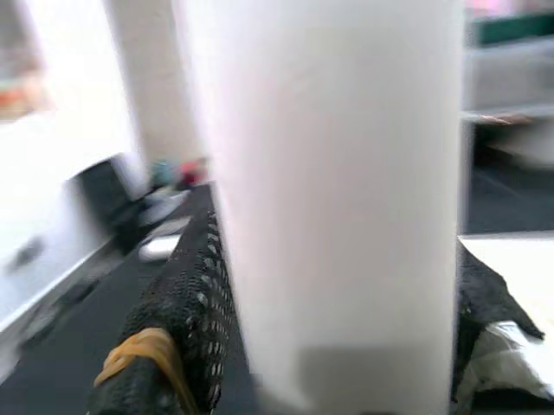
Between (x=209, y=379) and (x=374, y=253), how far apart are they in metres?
0.037

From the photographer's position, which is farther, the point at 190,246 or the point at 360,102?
the point at 190,246

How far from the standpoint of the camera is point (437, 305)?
0.054 m

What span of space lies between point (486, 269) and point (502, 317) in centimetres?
1.1

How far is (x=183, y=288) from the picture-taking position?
61 millimetres

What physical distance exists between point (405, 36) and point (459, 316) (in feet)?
0.151

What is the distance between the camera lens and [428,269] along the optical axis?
0.170ft

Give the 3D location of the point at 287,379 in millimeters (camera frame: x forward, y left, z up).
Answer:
(58, -2, -30)

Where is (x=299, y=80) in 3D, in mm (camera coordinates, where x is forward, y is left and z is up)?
(46, -3, 16)

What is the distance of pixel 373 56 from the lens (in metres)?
0.044

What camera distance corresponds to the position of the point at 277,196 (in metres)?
0.051

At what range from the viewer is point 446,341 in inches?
2.22

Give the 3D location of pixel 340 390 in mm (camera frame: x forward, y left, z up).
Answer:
(56, -10, -31)

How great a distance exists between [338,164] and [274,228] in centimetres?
1.3

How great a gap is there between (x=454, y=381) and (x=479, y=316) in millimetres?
13

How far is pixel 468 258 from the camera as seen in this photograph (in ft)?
0.225

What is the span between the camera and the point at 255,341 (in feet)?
0.197

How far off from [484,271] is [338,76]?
4.8 cm

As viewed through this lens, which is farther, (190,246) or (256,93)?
(190,246)

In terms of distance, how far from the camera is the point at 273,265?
0.053 meters
